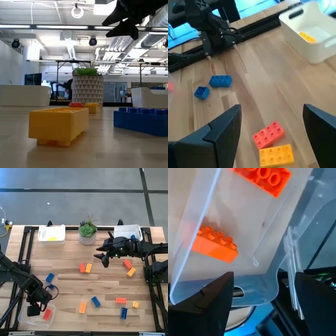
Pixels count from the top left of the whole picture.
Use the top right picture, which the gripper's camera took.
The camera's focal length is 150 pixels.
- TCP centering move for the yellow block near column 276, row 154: right 2.2 centimetres and down 17.2 centimetres
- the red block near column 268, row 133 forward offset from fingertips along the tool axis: 16.8 centimetres
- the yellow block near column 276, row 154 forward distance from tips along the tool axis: 12.9 centimetres
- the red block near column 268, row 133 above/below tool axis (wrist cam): down 15.4 centimetres
